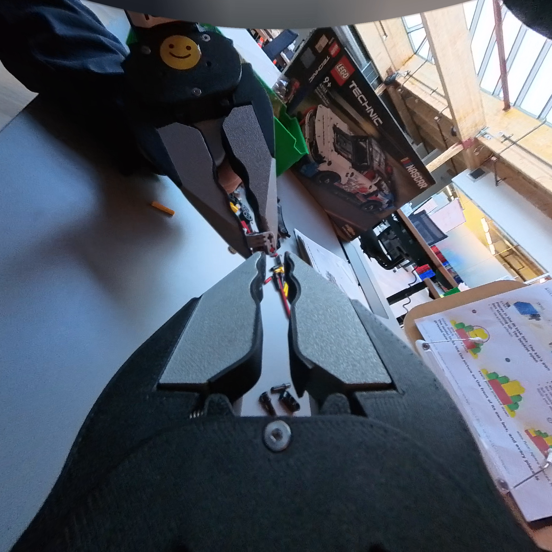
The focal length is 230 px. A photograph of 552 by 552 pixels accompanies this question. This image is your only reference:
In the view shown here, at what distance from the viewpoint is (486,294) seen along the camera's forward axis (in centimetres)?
43.0

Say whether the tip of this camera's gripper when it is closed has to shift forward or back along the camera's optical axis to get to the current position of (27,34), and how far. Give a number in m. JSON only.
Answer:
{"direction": "forward", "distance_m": 0.030}

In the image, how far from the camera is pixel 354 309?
9.0 centimetres

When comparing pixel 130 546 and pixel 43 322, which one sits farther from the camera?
pixel 43 322

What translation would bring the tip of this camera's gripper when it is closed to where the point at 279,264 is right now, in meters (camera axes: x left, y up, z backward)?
(-0.005, 0.003, -0.196)

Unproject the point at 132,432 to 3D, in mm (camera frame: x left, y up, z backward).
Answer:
(33, -36, -54)

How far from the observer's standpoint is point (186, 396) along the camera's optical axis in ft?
0.199

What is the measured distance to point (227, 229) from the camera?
0.148 m

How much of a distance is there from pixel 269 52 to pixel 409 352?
288.1 cm

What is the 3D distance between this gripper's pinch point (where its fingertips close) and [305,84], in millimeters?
607

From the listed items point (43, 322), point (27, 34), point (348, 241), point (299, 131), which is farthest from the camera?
point (348, 241)

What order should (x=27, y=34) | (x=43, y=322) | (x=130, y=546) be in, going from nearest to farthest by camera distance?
1. (x=130, y=546)
2. (x=43, y=322)
3. (x=27, y=34)

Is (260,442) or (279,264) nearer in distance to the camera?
(260,442)

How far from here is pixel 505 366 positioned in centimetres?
37.8

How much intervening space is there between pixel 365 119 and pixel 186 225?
55.5 centimetres

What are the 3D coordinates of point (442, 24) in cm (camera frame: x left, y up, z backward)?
(-291.3, 441.2, -406.4)

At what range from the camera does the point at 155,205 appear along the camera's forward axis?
0.235 meters

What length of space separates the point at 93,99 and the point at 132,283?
0.168 m

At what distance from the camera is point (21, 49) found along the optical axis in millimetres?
185

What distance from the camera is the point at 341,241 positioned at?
0.665m

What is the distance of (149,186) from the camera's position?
0.247 meters

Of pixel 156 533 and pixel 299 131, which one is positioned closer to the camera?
pixel 156 533

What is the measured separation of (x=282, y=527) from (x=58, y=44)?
325 millimetres

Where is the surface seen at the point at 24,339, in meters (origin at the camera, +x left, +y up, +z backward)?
(0.135, -0.034, -0.124)

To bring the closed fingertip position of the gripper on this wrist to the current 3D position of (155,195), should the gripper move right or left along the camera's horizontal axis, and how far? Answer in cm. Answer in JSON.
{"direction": "left", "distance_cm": 12.8}

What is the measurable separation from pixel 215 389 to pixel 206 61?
0.649 ft

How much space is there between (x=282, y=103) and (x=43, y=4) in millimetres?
441
